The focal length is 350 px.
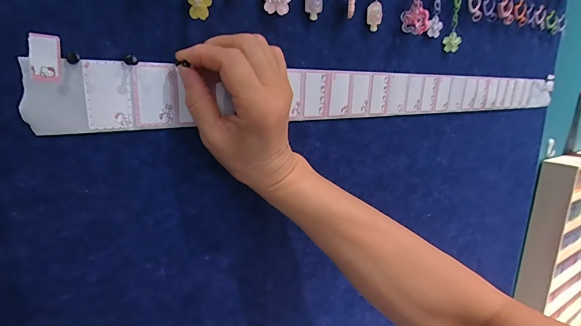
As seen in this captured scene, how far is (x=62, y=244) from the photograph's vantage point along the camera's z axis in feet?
0.851

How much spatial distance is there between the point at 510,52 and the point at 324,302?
0.505 m

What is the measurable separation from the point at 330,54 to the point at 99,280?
0.989ft

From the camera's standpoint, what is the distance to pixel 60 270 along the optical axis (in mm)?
262

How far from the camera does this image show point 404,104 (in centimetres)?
44.4

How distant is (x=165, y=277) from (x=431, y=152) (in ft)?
1.305

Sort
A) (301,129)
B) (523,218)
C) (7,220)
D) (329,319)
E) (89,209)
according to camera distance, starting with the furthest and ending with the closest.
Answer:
(523,218) → (329,319) → (301,129) → (89,209) → (7,220)

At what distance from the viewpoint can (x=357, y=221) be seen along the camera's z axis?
30.5cm

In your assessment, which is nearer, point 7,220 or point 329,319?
point 7,220

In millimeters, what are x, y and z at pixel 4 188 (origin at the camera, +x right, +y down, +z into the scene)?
(-192, 17, 232)

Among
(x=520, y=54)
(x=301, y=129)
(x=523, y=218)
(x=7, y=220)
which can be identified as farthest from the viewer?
(x=523, y=218)

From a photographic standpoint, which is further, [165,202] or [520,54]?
[520,54]

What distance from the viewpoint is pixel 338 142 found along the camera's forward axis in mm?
398

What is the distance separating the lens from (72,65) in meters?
0.239

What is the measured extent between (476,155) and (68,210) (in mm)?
590

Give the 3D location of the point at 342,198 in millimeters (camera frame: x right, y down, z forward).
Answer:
(48, 33, 317)

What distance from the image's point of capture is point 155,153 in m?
0.285

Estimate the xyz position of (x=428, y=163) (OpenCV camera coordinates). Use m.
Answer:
(0.205, 0.001, 0.514)

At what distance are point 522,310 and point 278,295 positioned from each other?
235 mm

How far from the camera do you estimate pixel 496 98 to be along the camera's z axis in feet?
1.870

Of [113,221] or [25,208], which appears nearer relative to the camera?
[25,208]

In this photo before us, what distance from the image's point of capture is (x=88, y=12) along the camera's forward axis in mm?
239

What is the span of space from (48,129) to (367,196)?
34.6 cm
